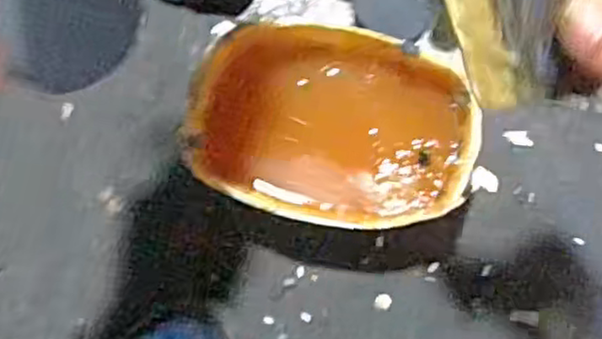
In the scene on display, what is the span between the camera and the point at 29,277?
55.9 cm

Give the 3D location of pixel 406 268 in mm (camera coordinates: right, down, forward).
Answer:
(85, 78, 537)

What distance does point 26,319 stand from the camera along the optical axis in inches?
21.89

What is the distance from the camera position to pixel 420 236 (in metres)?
0.537

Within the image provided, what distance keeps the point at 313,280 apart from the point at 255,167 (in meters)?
0.104

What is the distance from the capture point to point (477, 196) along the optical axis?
0.535 meters

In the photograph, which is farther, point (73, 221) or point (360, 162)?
point (73, 221)

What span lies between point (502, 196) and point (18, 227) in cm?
36.4

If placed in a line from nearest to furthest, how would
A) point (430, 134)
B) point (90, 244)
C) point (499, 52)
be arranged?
point (499, 52) → point (430, 134) → point (90, 244)

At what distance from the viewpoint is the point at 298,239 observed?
541 mm

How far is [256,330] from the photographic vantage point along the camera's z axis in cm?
53.8

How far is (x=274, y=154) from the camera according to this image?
50.3 centimetres

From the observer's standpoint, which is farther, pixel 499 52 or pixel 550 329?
pixel 550 329

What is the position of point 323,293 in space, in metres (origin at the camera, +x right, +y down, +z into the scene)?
(0.021, 0.095, 0.541)

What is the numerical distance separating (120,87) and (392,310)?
0.273 meters

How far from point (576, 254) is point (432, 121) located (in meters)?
0.170

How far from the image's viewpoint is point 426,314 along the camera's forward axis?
53.4 centimetres

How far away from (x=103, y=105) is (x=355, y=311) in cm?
25.1

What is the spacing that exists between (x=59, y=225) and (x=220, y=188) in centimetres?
16.1

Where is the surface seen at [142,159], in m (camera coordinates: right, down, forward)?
(-0.116, -0.009, 0.559)

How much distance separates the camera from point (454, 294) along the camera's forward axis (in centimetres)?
53.2

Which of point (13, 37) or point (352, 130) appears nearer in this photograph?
point (13, 37)

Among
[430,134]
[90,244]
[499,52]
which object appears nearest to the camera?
[499,52]
